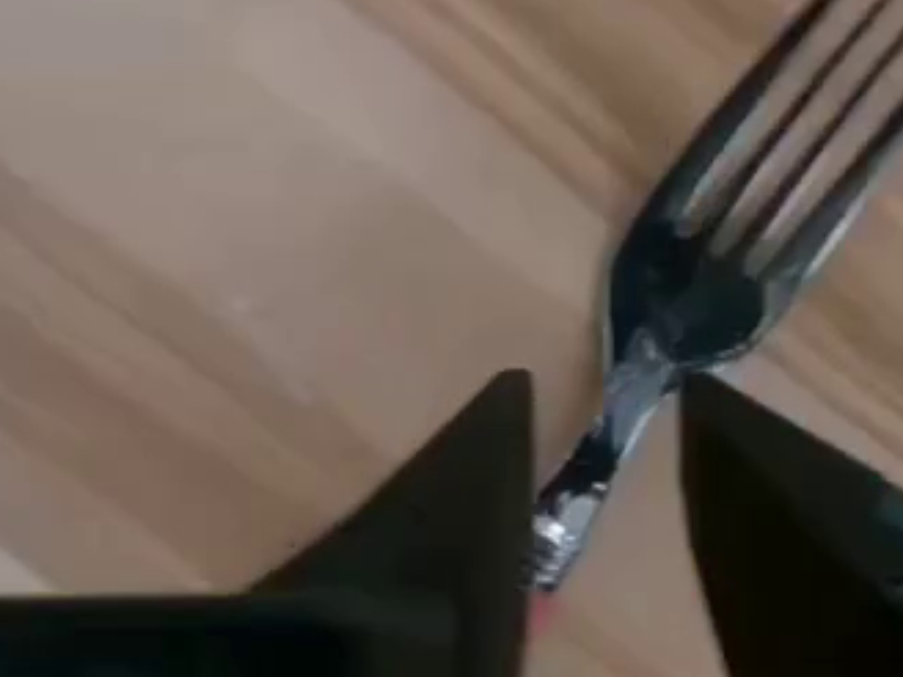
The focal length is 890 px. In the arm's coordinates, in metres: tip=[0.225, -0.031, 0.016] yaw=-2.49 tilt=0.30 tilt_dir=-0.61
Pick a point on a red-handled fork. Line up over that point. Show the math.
Red-handled fork: pixel (739, 227)
Spot straight below the gripper: (617, 356)
Offset right in the picture ~ 0.018 m
Offset up in the picture ~ 0.020 m
Picture right, in the arm's axes = (cos(yaw), sin(yaw)) = (cos(-2.49), sin(-2.49)) = (-0.795, -0.606)
Picture up, in the arm's axes = (-sin(yaw), cos(yaw)) = (0.606, -0.795)
Move = offset right * picture right + offset up * picture up = 0.018 * (-0.795, -0.606) + 0.020 * (0.606, -0.795) = (-0.002, -0.027) m
Target = tip + move = (0.225, -0.031) + (-0.002, -0.027) = (0.223, -0.058) m
Distance to move = sqrt((-0.002)**2 + (-0.027)**2) = 0.027 m
Lined up before moving (within 0.02 m)? 0.027 >= 0.02, so no
